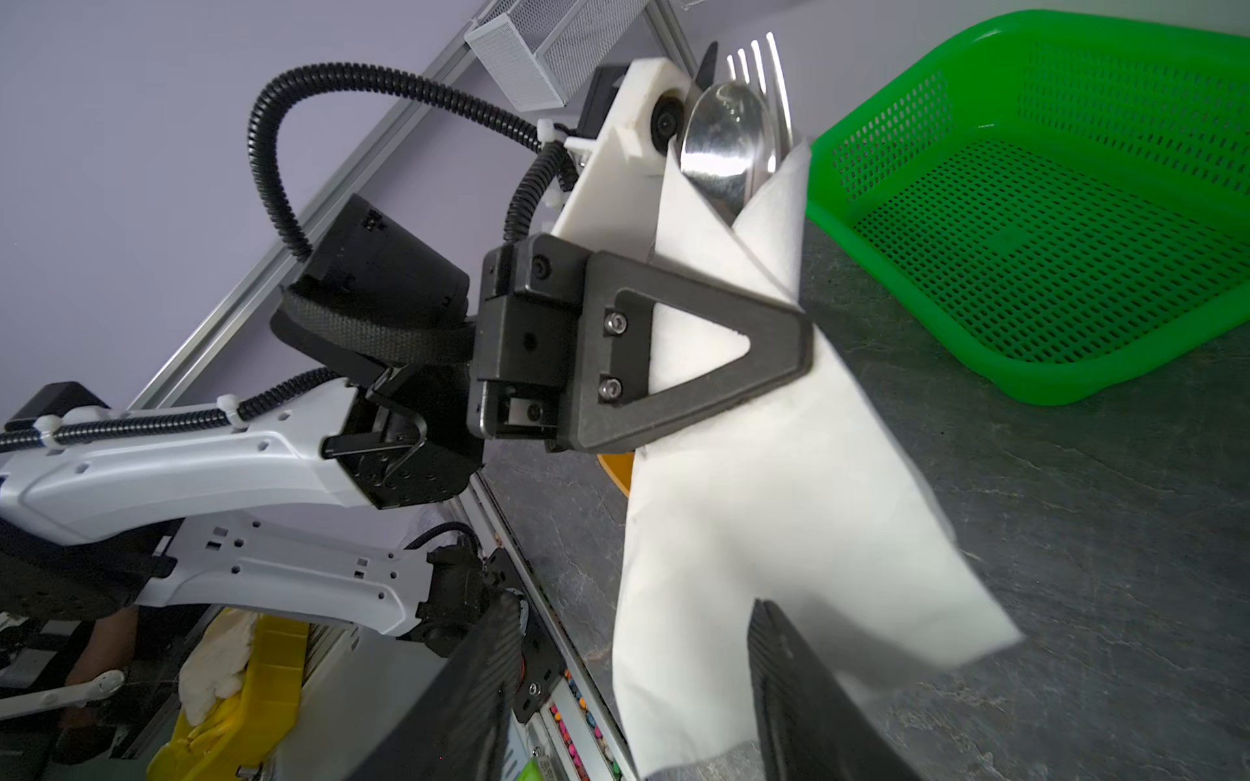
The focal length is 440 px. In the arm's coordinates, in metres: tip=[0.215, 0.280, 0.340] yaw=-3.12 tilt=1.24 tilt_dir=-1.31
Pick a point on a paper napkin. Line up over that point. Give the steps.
Paper napkin: pixel (778, 515)
Where the gripper would land: (711, 656)
Offset right in the picture ≈ 0.029 m
Offset up in the picture ≈ 0.026 m
Picture right, in the arm's axes = (cos(yaw), sin(yaw)) = (cos(-3.12), sin(-3.12)) = (-1.000, -0.022)
Picture up, in the arm's axes = (-sin(yaw), cos(yaw)) = (0.022, -1.000)
Move = offset right · picture right + offset up · picture up = 0.029 · (-1.000, -0.022) + 0.026 · (0.022, -1.000) = (-0.028, -0.027) m
Goal = tip + move = (0.215, 0.280) + (-0.028, -0.027) = (0.187, 0.253) m
Distance to move = √((-0.028)² + (-0.027)²) = 0.039 m
Lined up already (within 0.02 m)? 0.039 ≥ 0.02, so no
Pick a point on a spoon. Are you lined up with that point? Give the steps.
Spoon: pixel (723, 148)
Where the gripper would land: (711, 656)
Offset right in the picture ≈ 0.048 m
Offset up in the picture ≈ 0.116 m
Picture right, in the arm's axes = (cos(yaw), sin(yaw)) = (cos(-3.12), sin(-3.12)) = (-1.000, -0.022)
Picture up, in the arm's axes = (-sin(yaw), cos(yaw)) = (0.022, -1.000)
Move = offset right · picture right + offset up · picture up = 0.048 · (-1.000, -0.022) + 0.116 · (0.022, -1.000) = (-0.045, -0.117) m
Goal = tip + move = (0.215, 0.280) + (-0.045, -0.117) = (0.170, 0.163) m
Distance to move = √((-0.045)² + (-0.117)²) = 0.125 m
Lined up (within 0.02 m)? 0.125 ≥ 0.02, so no
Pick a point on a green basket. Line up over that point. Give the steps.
Green basket: pixel (948, 339)
Where the gripper would land: (711, 656)
Offset right in the picture ≈ 0.124 m
Offset up in the picture ≈ 0.202 m
Picture right, in the arm's axes = (cos(yaw), sin(yaw)) = (cos(-3.12), sin(-3.12)) = (-1.000, -0.022)
Picture up, in the arm's axes = (-sin(yaw), cos(yaw)) = (0.022, -1.000)
Move = offset right · picture right + offset up · picture up = 0.124 · (-1.000, -0.022) + 0.202 · (0.022, -1.000) = (-0.120, -0.205) m
Goal = tip + move = (0.215, 0.280) + (-0.120, -0.205) = (0.095, 0.075) m
Distance to move = √((-0.120)² + (-0.205)²) = 0.238 m
Lined up already (within 0.02 m)? 0.238 ≥ 0.02, so no
